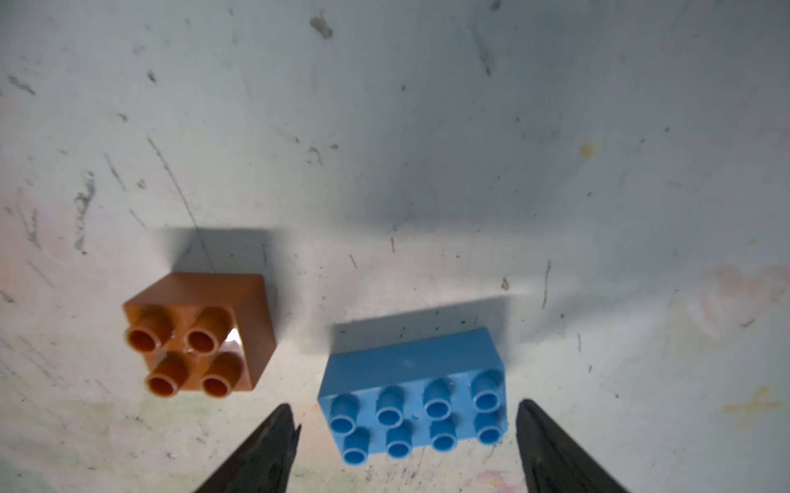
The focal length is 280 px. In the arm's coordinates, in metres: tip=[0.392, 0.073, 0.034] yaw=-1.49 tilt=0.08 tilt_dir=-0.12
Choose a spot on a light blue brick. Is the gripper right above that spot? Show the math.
Light blue brick: pixel (413, 406)
Spot straight below the gripper: (401, 412)
Error right in the picture ≈ 0.005 m
Error up in the picture ≈ 0.000 m
Picture right, in the arm's axes = (cos(yaw), sin(yaw)) = (cos(-1.49), sin(-1.49)) = (0.081, -0.997)
Picture up, in the arm's axes = (-sin(yaw), cos(yaw)) = (0.997, 0.081)
Move = error right × picture right + error up × picture up = 0.005 × (0.081, -0.997) + 0.000 × (0.997, 0.081) = (0.000, -0.005) m
Target = tip + move = (0.392, 0.073) + (0.000, -0.005) = (0.392, 0.068) m
Distance to move = √(0.000² + (-0.005)²) = 0.005 m
Lined up (within 0.02 m)? 0.005 < 0.02, so yes
